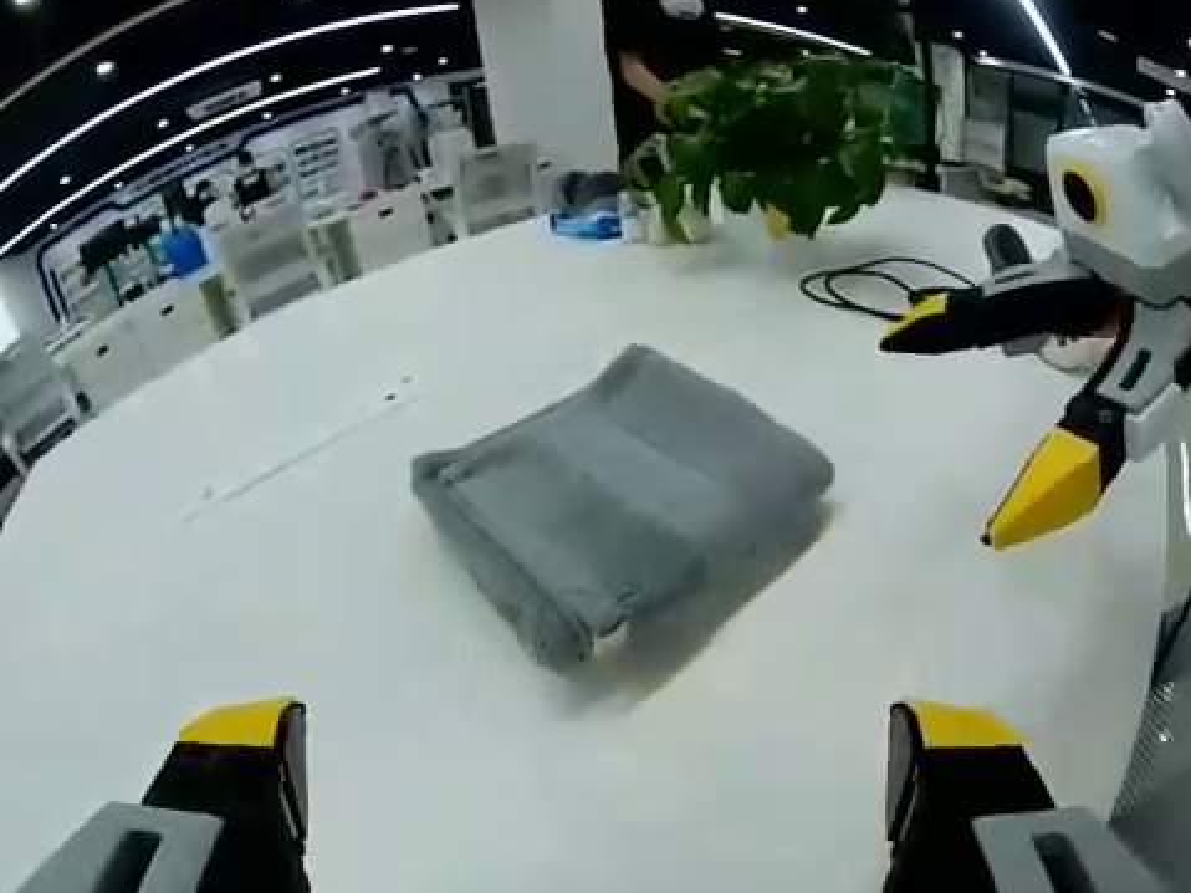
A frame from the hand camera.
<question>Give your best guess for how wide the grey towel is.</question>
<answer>18.5 centimeters</answer>
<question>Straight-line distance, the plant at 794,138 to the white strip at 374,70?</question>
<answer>594.0 centimeters</answer>
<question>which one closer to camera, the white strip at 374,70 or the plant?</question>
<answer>the plant</answer>
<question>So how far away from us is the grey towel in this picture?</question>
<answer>26.6 centimeters</answer>
